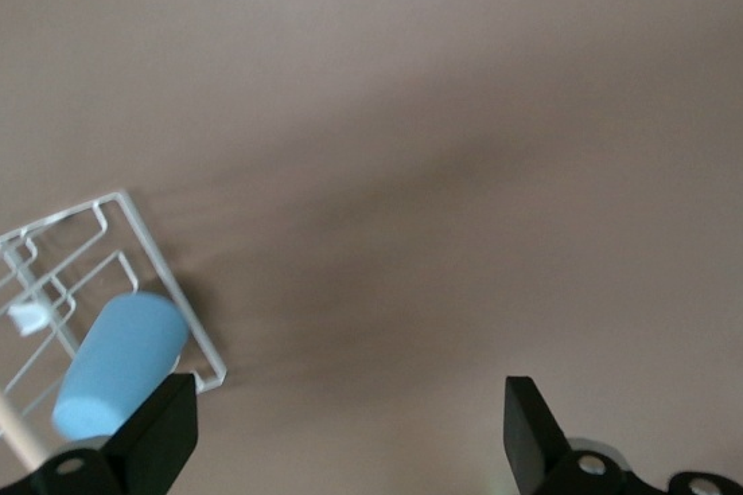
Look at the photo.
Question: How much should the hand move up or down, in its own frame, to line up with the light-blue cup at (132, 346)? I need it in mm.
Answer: It's 97 mm down in the gripper's frame.

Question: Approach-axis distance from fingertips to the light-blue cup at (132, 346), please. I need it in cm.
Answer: The light-blue cup at (132, 346) is 26.9 cm ahead.

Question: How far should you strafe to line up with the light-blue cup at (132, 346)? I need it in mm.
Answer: Approximately 206 mm left.

